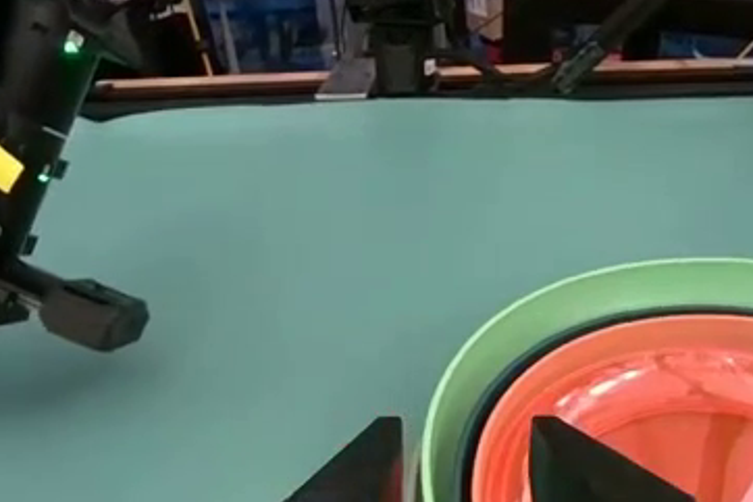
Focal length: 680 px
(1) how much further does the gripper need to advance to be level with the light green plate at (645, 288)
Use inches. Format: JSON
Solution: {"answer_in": 7.7}
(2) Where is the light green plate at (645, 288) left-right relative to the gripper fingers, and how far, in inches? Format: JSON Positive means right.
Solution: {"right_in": 3.9}
